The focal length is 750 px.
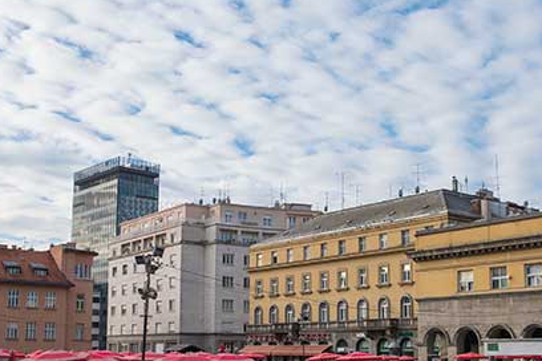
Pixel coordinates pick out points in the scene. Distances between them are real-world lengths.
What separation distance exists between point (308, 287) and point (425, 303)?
1876cm

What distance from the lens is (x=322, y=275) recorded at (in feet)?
227

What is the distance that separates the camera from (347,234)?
67.3 m

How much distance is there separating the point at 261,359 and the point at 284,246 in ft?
42.0

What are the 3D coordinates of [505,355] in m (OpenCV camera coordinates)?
(5.09, 3.79, 15.85)

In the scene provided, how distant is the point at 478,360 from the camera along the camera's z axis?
4658cm

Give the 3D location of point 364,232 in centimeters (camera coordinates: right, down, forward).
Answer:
(829, 467, 6568)

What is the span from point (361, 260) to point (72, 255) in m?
29.8

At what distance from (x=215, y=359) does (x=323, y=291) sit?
38.9m

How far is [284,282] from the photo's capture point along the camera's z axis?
73354 millimetres

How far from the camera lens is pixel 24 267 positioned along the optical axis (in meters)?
73.0

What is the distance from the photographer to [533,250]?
153 ft

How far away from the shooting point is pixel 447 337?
51012 mm

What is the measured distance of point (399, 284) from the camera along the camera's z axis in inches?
2422

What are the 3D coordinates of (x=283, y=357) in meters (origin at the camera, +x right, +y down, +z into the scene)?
(1.21, 16.92, 70.37)

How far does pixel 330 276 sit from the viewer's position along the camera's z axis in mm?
68260
